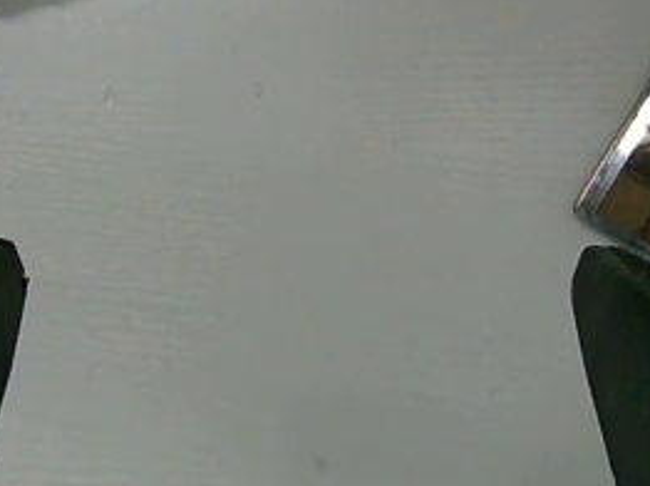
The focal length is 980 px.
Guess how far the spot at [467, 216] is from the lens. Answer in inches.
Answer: 13.3
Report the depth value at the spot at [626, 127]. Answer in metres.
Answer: 0.330
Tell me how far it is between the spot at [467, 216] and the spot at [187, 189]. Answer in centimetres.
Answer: 9.7
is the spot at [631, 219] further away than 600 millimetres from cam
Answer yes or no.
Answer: no
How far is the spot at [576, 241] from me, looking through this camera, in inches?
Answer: 13.2
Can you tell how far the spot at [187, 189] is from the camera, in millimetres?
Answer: 340
